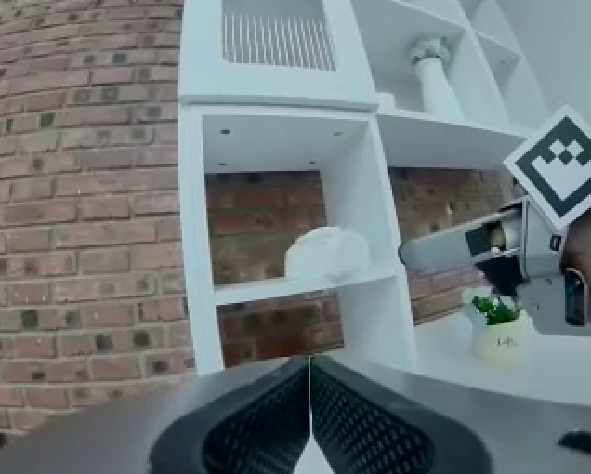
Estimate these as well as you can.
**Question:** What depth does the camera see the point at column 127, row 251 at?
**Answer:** I'd say 0.57 m.

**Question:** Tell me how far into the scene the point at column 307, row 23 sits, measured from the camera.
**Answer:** About 0.40 m.

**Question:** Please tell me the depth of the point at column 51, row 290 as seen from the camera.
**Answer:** About 0.50 m from the camera.

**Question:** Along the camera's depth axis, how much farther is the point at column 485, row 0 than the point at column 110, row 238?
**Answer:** The gap is 0.13 m.

